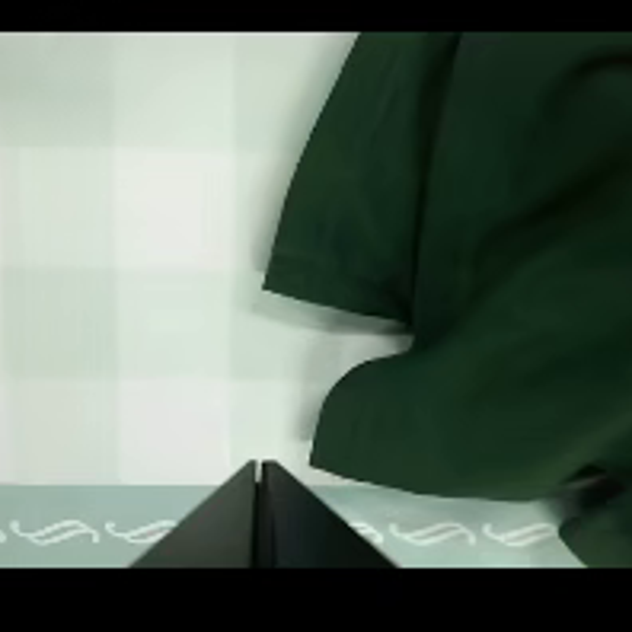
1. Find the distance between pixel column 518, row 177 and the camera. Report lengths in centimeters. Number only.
26.2
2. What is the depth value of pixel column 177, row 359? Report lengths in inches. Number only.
10.5
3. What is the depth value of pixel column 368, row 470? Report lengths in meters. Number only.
0.270
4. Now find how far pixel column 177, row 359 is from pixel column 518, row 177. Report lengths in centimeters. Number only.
13.7
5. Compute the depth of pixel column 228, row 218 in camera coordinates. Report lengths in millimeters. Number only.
262
